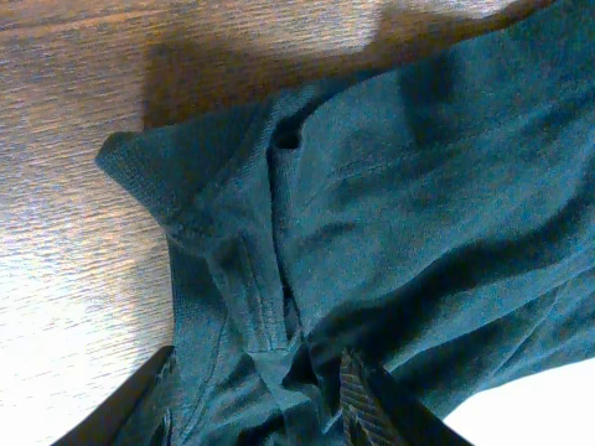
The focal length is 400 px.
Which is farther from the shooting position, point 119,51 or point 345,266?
point 345,266

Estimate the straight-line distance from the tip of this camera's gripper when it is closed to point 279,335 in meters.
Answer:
0.051

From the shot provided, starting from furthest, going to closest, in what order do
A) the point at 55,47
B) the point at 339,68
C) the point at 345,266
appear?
the point at 345,266
the point at 339,68
the point at 55,47

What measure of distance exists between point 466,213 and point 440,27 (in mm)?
63

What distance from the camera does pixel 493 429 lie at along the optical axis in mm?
249

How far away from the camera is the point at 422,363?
18.5 centimetres

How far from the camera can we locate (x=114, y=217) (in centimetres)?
12.5

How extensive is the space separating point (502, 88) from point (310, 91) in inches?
2.54

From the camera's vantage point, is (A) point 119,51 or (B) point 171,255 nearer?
(A) point 119,51

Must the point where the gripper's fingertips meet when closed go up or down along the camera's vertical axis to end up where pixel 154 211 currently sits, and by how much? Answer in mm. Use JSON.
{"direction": "up", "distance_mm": 38}

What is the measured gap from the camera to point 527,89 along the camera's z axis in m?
0.137

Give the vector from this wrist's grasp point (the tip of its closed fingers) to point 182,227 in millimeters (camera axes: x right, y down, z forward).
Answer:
(-26, -33, 26)

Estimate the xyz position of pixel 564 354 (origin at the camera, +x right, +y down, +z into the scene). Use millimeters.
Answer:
(137, 68, 217)

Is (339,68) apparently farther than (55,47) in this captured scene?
Yes

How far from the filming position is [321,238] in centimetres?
14.0

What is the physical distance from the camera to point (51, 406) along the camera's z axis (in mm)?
153

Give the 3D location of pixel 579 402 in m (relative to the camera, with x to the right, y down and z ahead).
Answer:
(0.172, 0.110, 0.259)

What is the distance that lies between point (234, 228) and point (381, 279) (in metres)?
0.062

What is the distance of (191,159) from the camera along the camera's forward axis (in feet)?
0.375

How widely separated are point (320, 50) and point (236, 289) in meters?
0.079

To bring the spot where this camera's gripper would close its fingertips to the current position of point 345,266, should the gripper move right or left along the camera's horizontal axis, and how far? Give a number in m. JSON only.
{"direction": "right", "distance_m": 0.026}

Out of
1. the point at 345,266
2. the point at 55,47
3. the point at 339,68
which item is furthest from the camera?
the point at 345,266

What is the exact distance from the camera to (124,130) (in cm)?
11.4

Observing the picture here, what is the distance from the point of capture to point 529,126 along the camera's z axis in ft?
0.466

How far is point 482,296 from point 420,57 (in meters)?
0.095

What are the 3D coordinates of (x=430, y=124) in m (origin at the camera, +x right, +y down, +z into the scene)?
(0.043, -0.032, 0.134)
